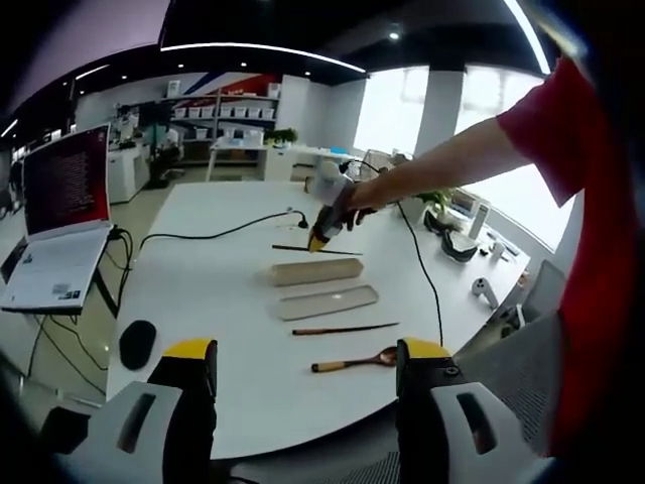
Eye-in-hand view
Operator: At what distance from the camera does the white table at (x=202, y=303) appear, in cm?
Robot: The depth is 37.5 cm.
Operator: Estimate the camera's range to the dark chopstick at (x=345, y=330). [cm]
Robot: About 38.6 cm from the camera.
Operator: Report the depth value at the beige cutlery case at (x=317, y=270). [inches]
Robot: It's 20.1 in away.
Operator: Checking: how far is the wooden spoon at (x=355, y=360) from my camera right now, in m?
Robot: Looks like 0.322 m.
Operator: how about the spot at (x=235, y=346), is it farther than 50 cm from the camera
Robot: No
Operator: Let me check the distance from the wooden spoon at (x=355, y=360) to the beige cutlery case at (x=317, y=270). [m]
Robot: Roughly 0.239 m.
